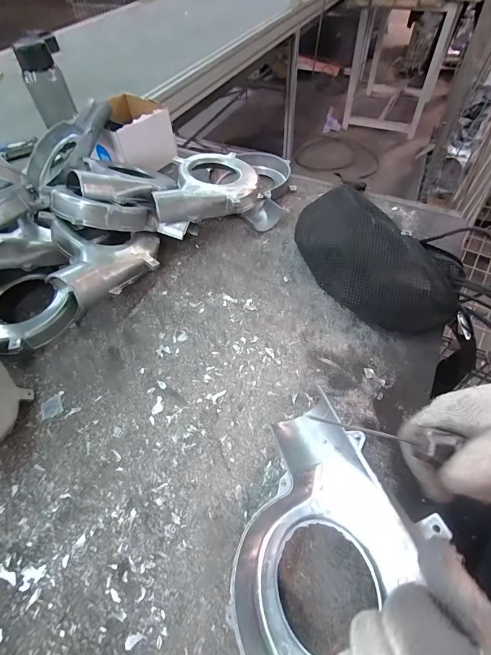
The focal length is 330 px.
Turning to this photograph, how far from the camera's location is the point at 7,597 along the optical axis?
0.27m

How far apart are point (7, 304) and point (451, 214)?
71.6cm

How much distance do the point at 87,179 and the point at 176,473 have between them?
16.04 inches

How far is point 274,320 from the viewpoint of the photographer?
440 millimetres

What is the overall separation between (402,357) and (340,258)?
0.15 metres

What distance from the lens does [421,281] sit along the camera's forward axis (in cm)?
39.6

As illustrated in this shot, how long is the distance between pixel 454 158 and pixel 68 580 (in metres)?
1.77

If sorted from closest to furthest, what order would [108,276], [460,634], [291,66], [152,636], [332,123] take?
1. [460,634]
2. [152,636]
3. [108,276]
4. [291,66]
5. [332,123]

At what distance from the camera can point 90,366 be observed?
1.336 ft

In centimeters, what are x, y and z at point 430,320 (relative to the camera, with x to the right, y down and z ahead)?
(23.1, -0.9, 40.6)

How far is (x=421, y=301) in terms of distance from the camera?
39.8 cm

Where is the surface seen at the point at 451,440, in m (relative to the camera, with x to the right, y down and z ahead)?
(0.163, 0.089, 0.258)

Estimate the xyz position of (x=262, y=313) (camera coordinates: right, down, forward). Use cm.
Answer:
(2.4, -2.0, 44.7)

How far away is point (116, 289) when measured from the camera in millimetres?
437

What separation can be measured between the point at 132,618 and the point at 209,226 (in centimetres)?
51.2

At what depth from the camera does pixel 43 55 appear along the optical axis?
0.56 meters

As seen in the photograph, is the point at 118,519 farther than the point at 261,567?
Yes

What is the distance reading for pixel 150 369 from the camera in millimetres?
402

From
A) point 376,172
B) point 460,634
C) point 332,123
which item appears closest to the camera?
point 460,634

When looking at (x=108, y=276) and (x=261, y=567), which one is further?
(x=108, y=276)

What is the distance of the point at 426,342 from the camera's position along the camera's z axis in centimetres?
40.3

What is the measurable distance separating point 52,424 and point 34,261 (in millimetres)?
228
